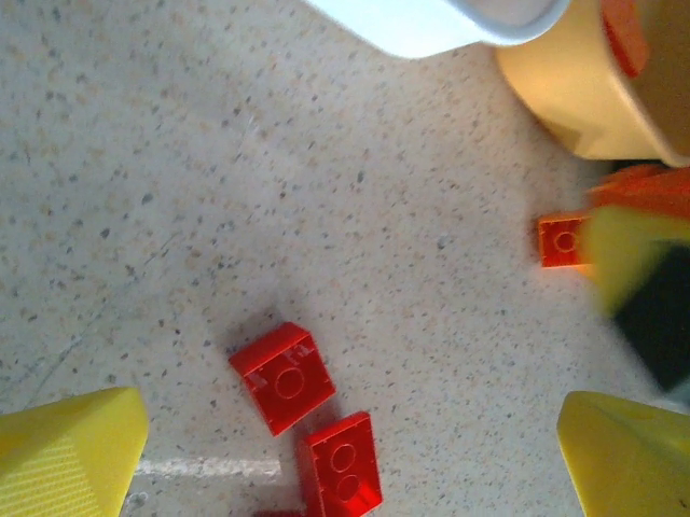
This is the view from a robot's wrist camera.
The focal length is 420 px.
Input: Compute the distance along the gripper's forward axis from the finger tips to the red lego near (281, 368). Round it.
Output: 6 cm
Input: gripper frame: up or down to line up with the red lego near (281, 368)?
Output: down
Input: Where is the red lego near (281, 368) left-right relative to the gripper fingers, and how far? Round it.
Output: 3 cm left
